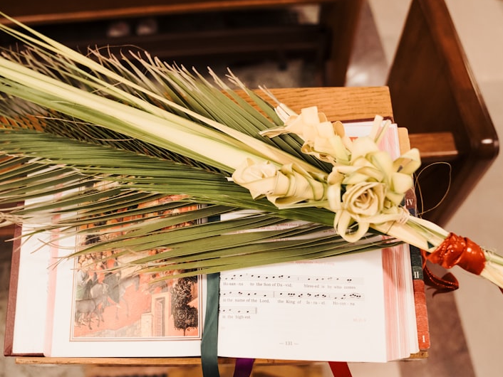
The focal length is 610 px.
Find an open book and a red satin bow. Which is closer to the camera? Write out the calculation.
Open book: at (246, 305), depth ≈ 67.6 cm
Red satin bow: at (476, 265), depth ≈ 59.0 cm
Compare the depths: 59.0 < 67.6
Closer: red satin bow
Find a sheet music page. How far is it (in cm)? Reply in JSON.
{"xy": [306, 310], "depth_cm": 67.0}
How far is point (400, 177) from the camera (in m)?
0.551
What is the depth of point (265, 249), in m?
0.680
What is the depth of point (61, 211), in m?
0.713
